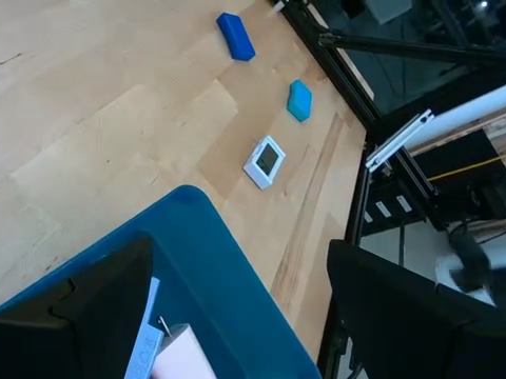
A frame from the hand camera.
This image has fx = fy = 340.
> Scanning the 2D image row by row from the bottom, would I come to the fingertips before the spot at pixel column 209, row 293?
No
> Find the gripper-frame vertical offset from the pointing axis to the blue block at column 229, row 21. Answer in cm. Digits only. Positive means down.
-11.7
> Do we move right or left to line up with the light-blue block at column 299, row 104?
right
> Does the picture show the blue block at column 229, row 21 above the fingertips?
Yes
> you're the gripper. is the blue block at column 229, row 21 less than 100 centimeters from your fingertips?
Yes
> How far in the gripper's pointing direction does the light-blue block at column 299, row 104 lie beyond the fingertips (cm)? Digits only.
42.7
